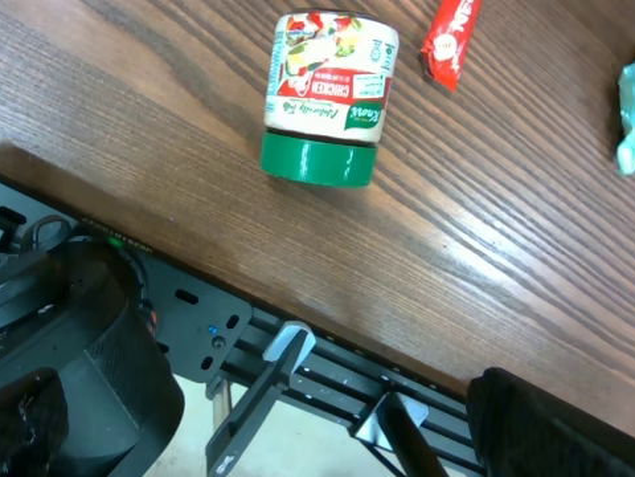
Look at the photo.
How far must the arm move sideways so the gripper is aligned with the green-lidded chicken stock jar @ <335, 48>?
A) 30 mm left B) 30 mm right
B
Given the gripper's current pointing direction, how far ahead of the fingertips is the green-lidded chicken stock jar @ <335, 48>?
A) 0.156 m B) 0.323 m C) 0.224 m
A
